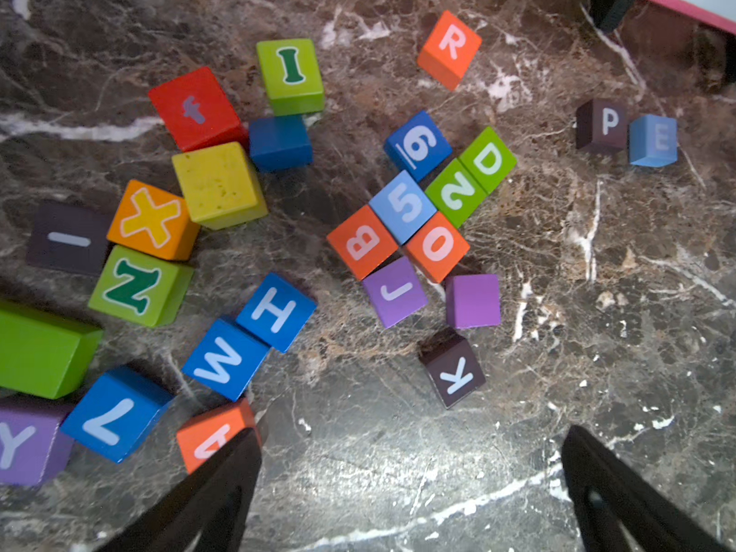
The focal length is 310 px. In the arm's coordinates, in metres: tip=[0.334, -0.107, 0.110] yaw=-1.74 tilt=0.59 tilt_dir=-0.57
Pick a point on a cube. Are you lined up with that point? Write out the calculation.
Cube: at (192, 102)
Where the gripper would land: (369, 369)
Offset right in the picture ~ -0.086 m
Offset up in the picture ~ 0.126 m
Picture right, in the arm's axes = (cos(yaw), sin(yaw)) = (cos(-1.74), sin(-1.74)) = (-0.168, -0.986)
Picture up, in the arm's axes = (-sin(yaw), cos(yaw)) = (0.986, -0.168)
Move = offset right * picture right + offset up * picture up = -0.086 * (-0.168, -0.986) + 0.126 * (0.986, -0.168) = (0.139, 0.064) m
New position = tip + move = (0.334, -0.107) + (0.139, 0.064) = (0.473, -0.043) m
Length of the move = sqrt(0.139**2 + 0.064**2) = 0.153 m
Lined up (within 0.02 m)? 0.153 >= 0.02, so no
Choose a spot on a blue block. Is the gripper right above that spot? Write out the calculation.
Blue block: at (112, 420)
Where the gripper would land: (369, 369)
Offset right in the picture ~ -0.121 m
Offset up in the picture ~ -0.012 m
Picture right, in the arm's axes = (cos(yaw), sin(yaw)) = (cos(-1.74), sin(-1.74)) = (-0.168, -0.986)
Picture up, in the arm's axes = (-sin(yaw), cos(yaw)) = (0.986, -0.168)
Move = offset right * picture right + offset up * picture up = -0.121 * (-0.168, -0.986) + (-0.012) * (0.986, -0.168) = (0.008, 0.121) m
New position = tip + move = (0.334, -0.107) + (0.008, 0.121) = (0.342, 0.014) m
Length of the move = sqrt(0.008**2 + 0.121**2) = 0.121 m
Lined up (within 0.02 m)? 0.121 >= 0.02, so no
